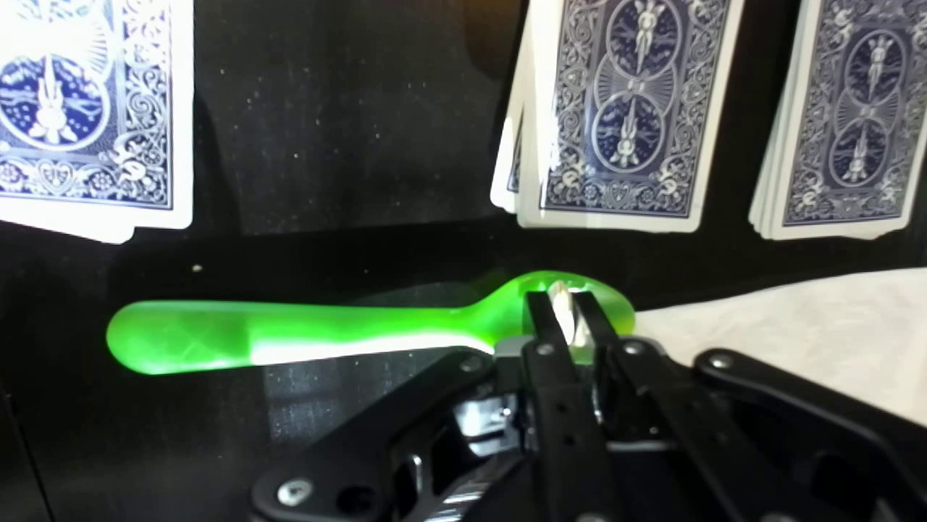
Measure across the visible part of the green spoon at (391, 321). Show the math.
Actual size ≈ 16.0 cm
Edges: (107, 328), (635, 316)
Size in the image = √((635 − 107)² + (328 − 316)²) = 528 px
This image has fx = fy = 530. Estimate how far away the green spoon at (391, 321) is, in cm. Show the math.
Depth = focal length × actual size / size in the image = 530 × 16.0 / 528 = 16.1 cm
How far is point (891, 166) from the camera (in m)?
0.197
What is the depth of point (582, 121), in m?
0.162
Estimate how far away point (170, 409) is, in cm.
16.6
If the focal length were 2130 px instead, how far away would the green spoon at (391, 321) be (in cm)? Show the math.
Depth = focal length × actual size / size in the image = 2130 × 16.0 / 528 = 64.5 cm
